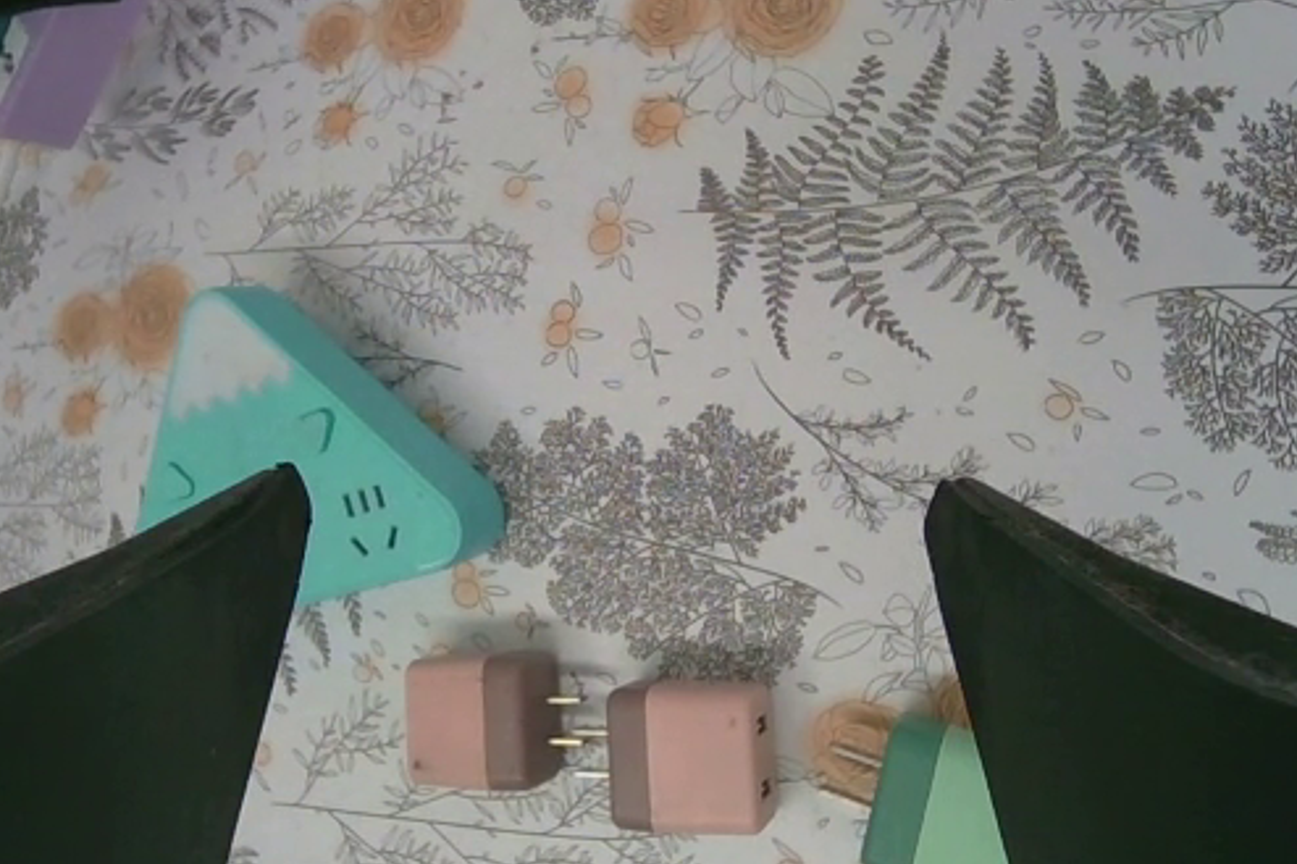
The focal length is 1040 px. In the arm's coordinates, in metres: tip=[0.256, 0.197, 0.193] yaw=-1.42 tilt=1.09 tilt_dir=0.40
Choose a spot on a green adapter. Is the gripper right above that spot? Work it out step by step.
Green adapter: at (938, 823)
Where the gripper would land: (871, 521)
Gap right in the picture ≈ 0.021 m
Gap up in the picture ≈ -0.079 m
Picture right, in the arm's axes = (cos(yaw), sin(yaw)) = (cos(-1.42), sin(-1.42)) = (0.150, -0.989)
Picture up, in the arm's axes = (-sin(yaw), cos(yaw)) = (0.989, 0.150)
Move = gap right × picture right + gap up × picture up = 0.021 × (0.150, -0.989) + (-0.079) × (0.989, 0.150) = (-0.075, -0.033) m
Target = tip + move = (0.256, 0.197) + (-0.075, -0.033) = (0.181, 0.164) m
Distance to move = √((-0.075)² + (-0.033)²) = 0.082 m
Lined up (within 0.02 m)? 0.082 ≥ 0.02, so no
